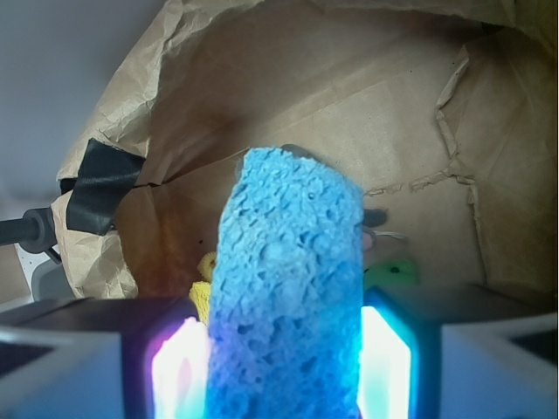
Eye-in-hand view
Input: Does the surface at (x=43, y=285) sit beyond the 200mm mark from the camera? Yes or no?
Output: Yes.
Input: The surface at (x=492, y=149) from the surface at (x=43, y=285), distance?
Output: Approximately 44.5cm.
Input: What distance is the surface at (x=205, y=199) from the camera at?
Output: Approximately 21.5cm.
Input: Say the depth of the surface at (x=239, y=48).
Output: Approximately 15.4cm.
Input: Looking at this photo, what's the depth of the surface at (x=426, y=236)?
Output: Approximately 16.8cm.
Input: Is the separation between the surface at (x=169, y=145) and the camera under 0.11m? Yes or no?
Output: No.
